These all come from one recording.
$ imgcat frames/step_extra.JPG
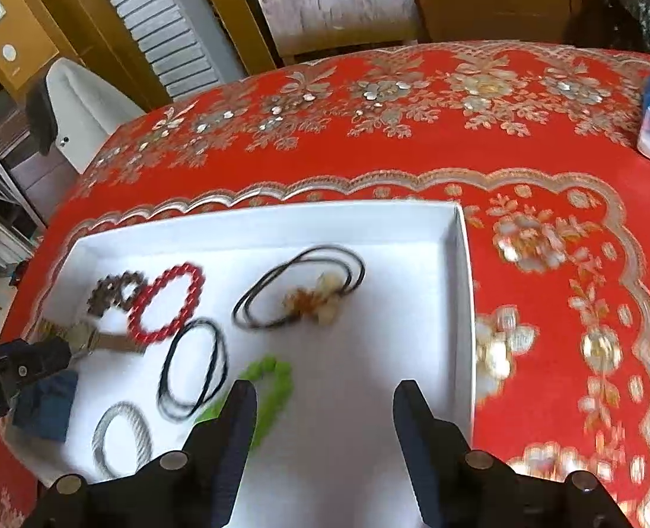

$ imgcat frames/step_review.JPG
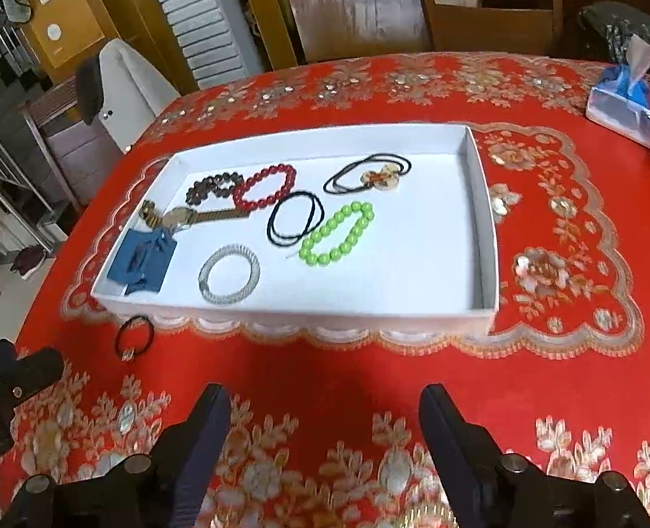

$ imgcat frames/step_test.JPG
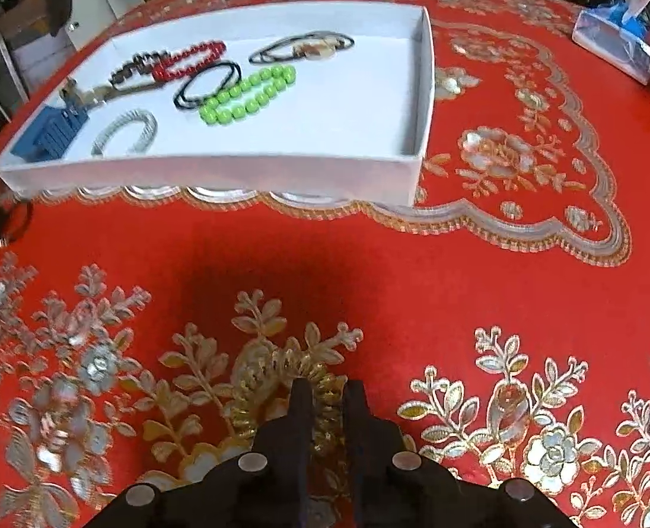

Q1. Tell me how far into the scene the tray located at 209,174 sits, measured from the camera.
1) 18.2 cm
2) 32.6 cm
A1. 1)

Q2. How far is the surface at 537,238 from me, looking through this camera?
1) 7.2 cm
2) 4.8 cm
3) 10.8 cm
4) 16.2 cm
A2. 4)

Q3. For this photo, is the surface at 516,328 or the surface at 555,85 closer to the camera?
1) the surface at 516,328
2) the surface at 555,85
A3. 1)

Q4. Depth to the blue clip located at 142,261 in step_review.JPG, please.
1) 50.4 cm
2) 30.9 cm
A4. 2)

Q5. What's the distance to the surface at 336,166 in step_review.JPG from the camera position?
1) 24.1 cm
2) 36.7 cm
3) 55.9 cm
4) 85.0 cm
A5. 2)

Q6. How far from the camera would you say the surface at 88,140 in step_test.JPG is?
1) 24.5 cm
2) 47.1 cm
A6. 1)

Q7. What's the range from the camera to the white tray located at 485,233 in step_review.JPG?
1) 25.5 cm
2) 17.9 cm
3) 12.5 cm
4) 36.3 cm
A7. 1)

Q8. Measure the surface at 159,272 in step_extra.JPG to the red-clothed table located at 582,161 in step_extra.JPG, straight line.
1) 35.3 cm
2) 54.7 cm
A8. 1)

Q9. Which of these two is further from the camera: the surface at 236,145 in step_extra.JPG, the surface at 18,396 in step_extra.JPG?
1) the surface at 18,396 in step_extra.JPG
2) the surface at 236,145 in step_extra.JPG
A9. 2)

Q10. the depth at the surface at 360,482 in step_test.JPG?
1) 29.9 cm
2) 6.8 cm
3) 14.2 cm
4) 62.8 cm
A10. 2)

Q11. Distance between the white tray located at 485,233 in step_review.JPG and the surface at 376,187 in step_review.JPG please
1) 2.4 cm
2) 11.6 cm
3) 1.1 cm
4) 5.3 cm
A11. 2)

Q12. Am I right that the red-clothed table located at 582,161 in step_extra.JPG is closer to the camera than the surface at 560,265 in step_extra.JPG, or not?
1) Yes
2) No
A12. 2)

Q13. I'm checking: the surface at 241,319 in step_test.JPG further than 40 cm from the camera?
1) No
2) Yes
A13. 1)

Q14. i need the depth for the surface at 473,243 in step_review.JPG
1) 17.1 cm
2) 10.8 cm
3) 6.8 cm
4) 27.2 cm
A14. 4)

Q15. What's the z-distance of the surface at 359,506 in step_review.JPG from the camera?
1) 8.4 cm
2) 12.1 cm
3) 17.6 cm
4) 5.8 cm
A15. 3)

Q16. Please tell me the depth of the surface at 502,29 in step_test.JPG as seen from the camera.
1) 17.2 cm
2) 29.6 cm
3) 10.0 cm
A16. 2)

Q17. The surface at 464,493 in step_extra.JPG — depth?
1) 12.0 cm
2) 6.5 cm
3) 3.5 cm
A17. 2)

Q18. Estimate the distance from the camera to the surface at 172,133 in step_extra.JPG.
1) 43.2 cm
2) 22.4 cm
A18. 1)

